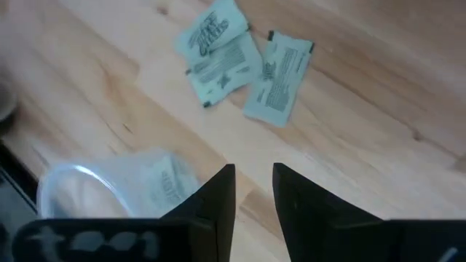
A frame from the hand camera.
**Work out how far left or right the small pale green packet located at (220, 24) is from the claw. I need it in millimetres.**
21 to the left

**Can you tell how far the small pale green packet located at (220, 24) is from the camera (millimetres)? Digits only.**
176

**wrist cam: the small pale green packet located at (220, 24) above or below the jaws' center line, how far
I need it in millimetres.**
73 up

